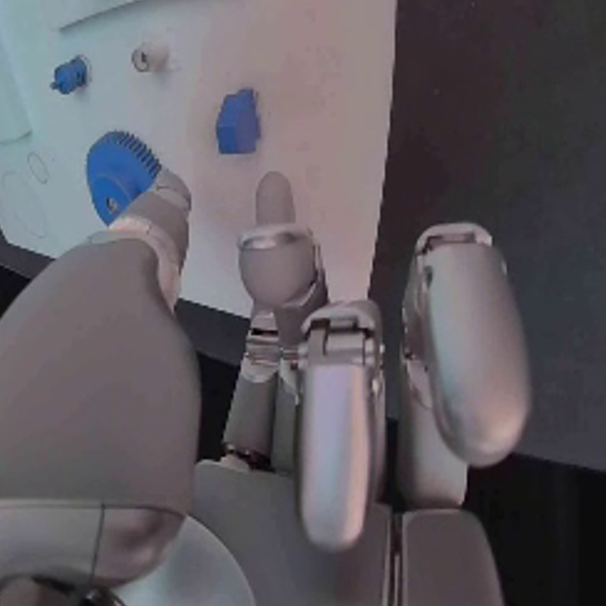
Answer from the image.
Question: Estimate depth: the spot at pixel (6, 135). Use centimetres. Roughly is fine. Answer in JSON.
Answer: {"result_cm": 16}

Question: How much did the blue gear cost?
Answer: I can't tell its price from a photo.

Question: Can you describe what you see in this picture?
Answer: A grey robotic hand with several fingers reaches over a pale board on a dark surface, with a blue toothed gear and a few small blue and white parts on the board.

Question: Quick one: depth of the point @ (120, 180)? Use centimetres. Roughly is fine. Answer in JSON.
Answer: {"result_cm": 16}

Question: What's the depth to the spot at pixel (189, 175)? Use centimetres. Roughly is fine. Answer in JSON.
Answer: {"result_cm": 16}

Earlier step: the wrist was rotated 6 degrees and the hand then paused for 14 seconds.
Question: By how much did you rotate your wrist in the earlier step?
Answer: I rotated my wrist by 6 degrees.

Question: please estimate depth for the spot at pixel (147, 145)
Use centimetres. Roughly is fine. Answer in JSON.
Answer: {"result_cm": 16}

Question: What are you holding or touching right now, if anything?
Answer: Possibly touching the blue gear's edge

